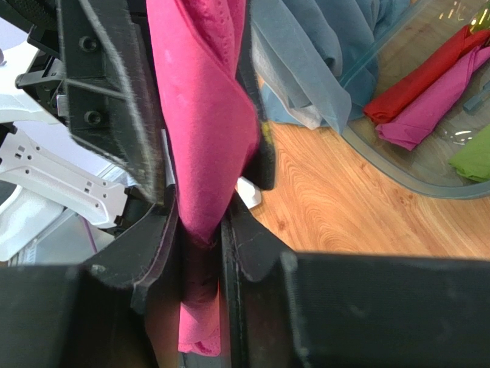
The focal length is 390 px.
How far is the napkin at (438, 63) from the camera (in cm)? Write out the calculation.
Real size: about 17.5 cm
Endpoints: (371, 118), (481, 30)
Size in the image = sqrt((481 - 371)^2 + (118 - 30)^2) = 141 px
Distance from the camera = focal length * real size / size in the image = 390 * 17.5 / 141 = 48.4 cm
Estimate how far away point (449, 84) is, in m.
0.481
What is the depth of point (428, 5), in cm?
54.0
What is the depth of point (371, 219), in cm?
49.5
